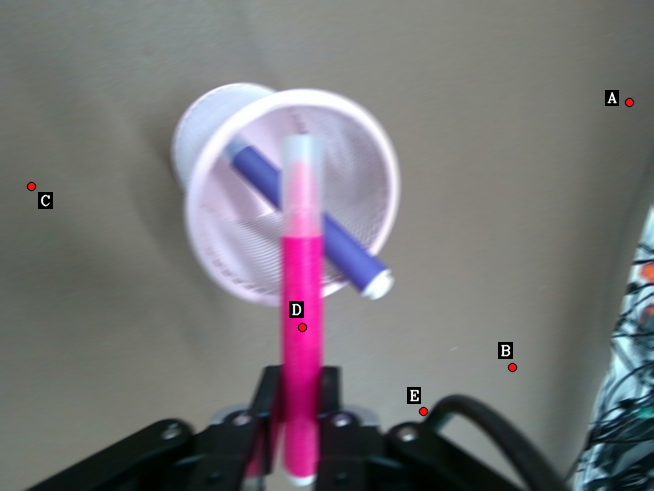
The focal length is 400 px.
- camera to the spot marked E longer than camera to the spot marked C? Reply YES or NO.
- YES
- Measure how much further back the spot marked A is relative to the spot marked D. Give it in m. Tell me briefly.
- The spot marked A is 0.234 m farther back.
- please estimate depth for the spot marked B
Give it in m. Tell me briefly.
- 0.493 m, roughly.
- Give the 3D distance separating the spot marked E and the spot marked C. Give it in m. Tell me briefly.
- Somewhere around 0.415 m.
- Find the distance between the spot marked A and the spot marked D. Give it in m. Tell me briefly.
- About 0.415 m.
